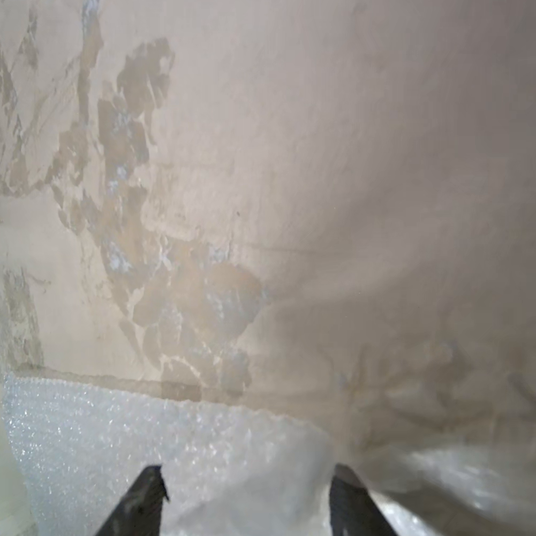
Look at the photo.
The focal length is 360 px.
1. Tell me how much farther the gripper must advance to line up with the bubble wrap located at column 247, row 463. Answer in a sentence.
The forward distance from the fingertips along the gripper's axis to the bubble wrap located at column 247, row 463 is 2.6 cm.
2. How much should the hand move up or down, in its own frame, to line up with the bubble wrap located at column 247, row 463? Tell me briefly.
The gripper should go 2.3 cm down.
